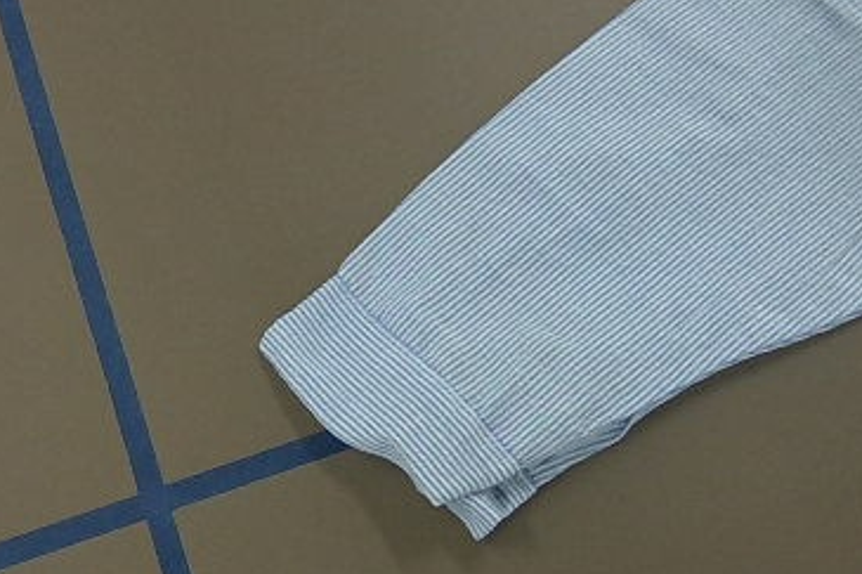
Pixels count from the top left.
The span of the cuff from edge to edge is 4.2 cm.
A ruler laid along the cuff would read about 11.3 cm.
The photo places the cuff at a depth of 42.0 cm.
